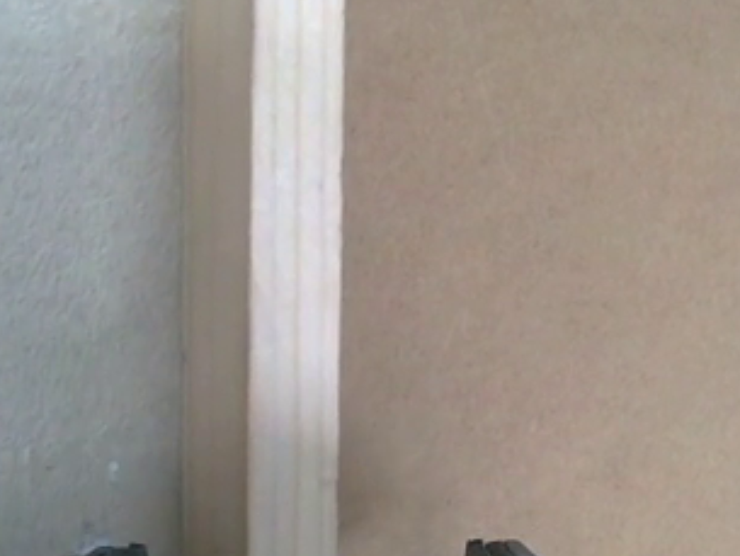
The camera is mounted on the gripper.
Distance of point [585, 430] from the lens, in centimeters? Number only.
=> 20
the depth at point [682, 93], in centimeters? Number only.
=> 22
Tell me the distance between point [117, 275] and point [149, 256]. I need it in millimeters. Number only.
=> 6
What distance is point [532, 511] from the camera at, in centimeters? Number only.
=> 19
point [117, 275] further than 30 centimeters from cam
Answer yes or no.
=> No
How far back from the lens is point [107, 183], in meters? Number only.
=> 0.15
